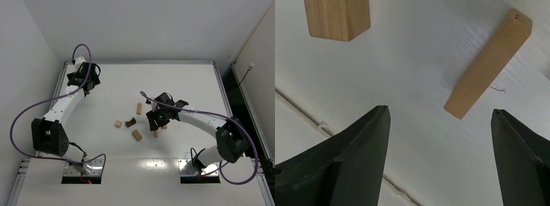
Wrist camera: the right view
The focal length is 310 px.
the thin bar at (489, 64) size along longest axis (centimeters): 7.6
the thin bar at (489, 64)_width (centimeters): 1.8
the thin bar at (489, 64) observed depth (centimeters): 18.1
